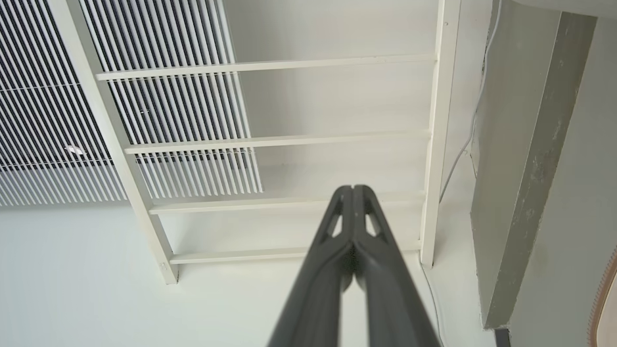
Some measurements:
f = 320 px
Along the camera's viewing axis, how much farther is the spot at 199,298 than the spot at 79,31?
From the viewpoint, the spot at 199,298 is farther than the spot at 79,31 by approximately 12.4 inches.
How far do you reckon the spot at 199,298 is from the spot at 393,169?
The vector from the spot at 199,298 to the spot at 393,169 has a length of 30.3 inches.
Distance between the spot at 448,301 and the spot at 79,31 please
The direct distance between the spot at 448,301 and the spot at 79,31 works out to 48.5 inches.
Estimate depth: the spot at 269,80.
The range from the camera to the spot at 269,80 is 40.4 inches.
